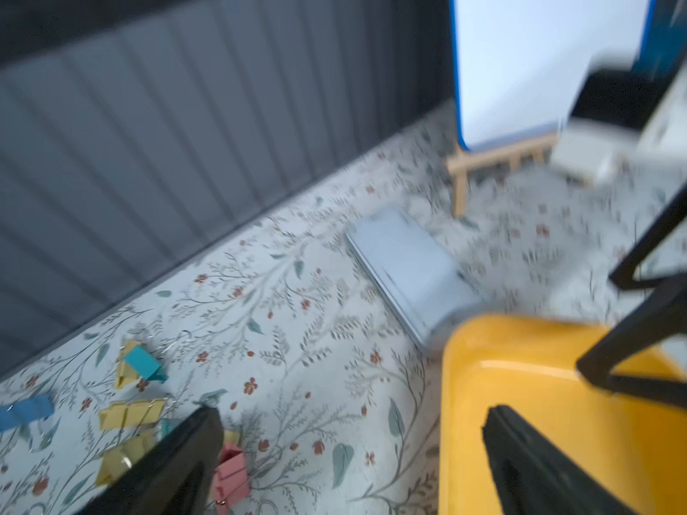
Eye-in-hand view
From the camera's viewpoint, the farther of pixel (255, 447) and pixel (92, 342) is pixel (92, 342).
The depth of pixel (588, 125) exceeds that of pixel (518, 416) by 0.051 meters.
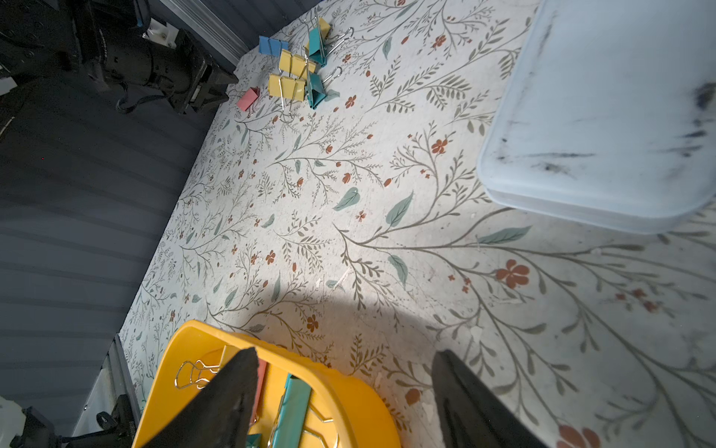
From the camera's viewpoint, the farther of pixel (441, 168) and pixel (116, 43) is pixel (116, 43).
The depth of pixel (287, 257) exceeds that of pixel (556, 260) by 0.146 meters.
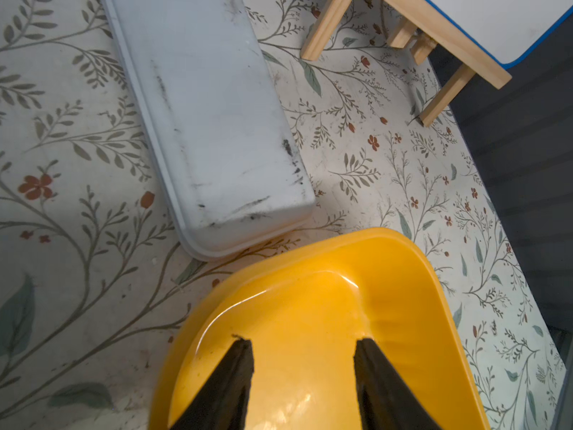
From the camera's viewpoint, the farther of pixel (254, 245) and pixel (489, 53) is pixel (489, 53).
The depth of pixel (114, 262) exceeds that of pixel (360, 397) by 0.047 meters.
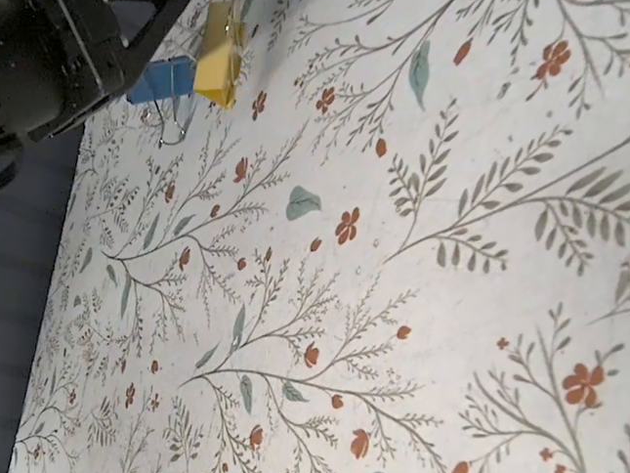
From the camera's viewpoint, the farther of pixel (352, 230) and pixel (47, 283) is pixel (47, 283).
The depth of pixel (35, 352) exceeds that of pixel (84, 471) by 0.200 meters.
